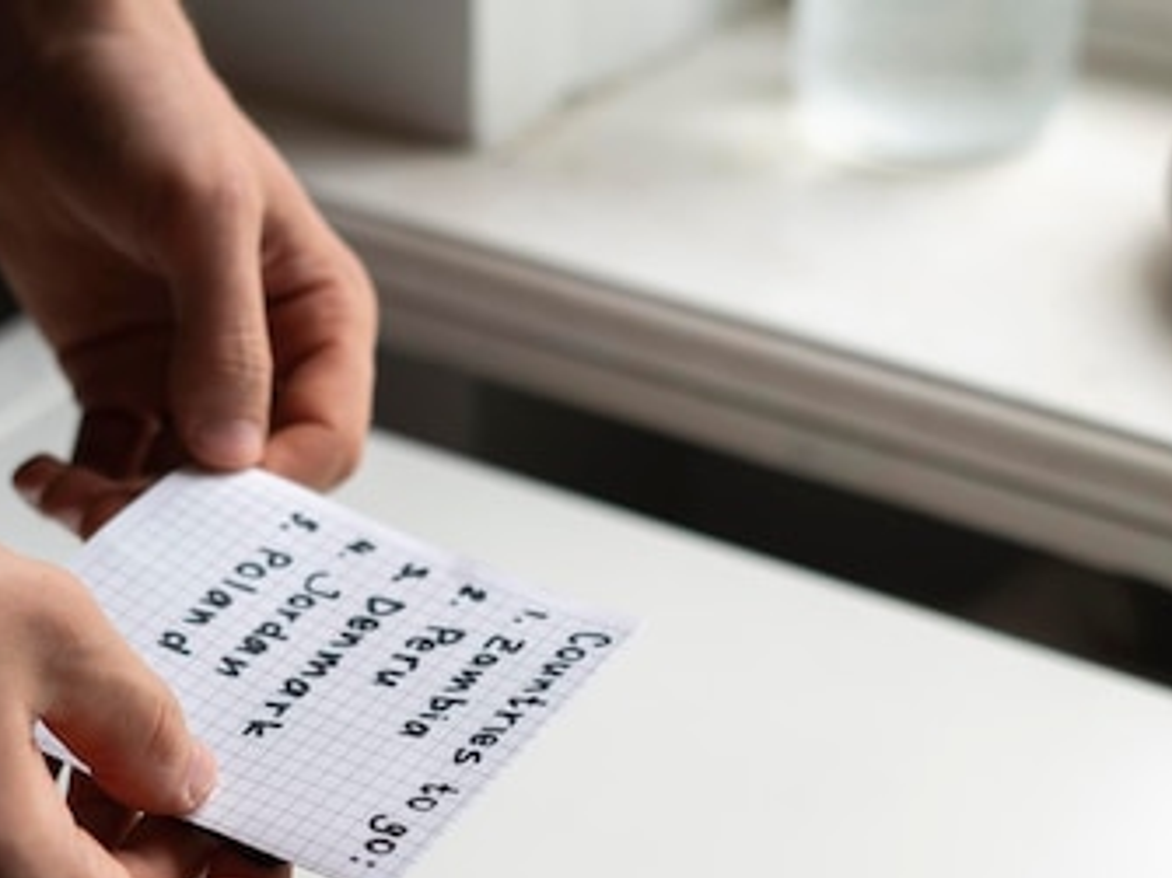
Query: Depth reading at the paper note at pixel (334, 662)? Measure in centimeters. Leave out the unit.
Result: 72.4
Query: I'd like the distance from the camera to the point at (652, 169). Measure in centimeters. Leave out the unit.
Result: 96.9
Query: camera to the point at (530, 645) distance pls
Measure in centimeters. Leave out the unit.
Result: 73.0
